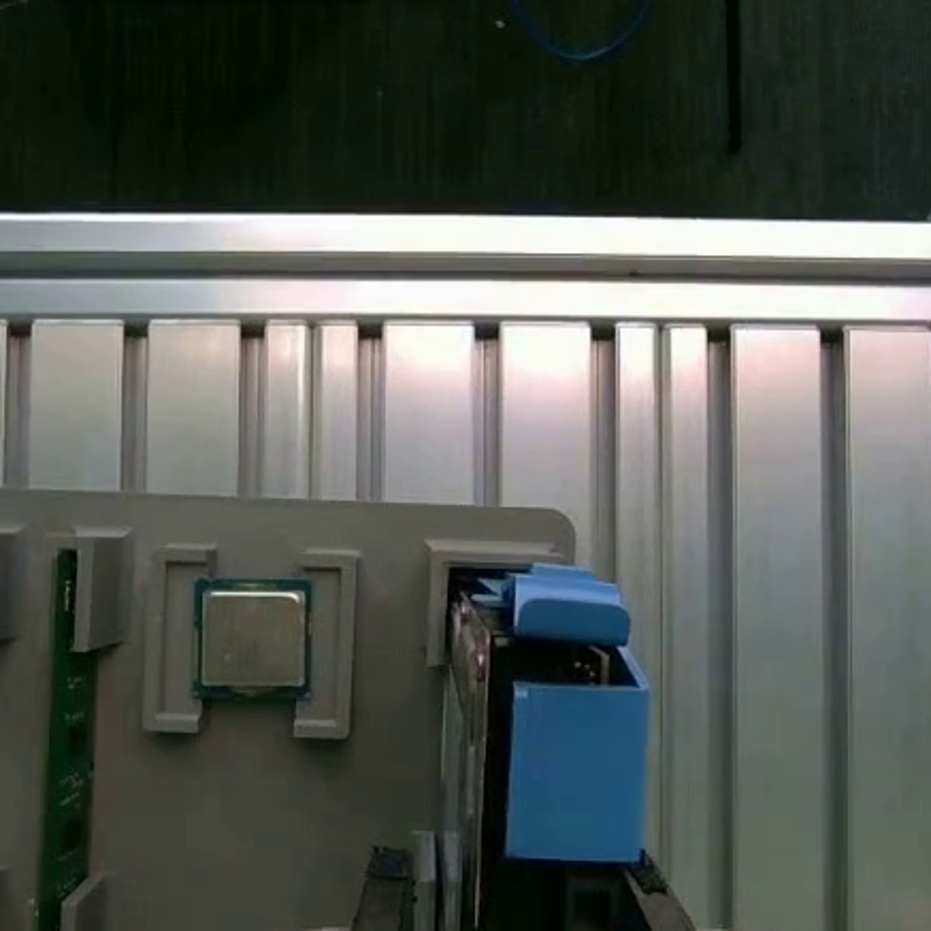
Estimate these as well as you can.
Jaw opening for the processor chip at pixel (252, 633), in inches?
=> About 1.4 inches
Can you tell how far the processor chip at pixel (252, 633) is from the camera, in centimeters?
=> About 26.2 centimeters
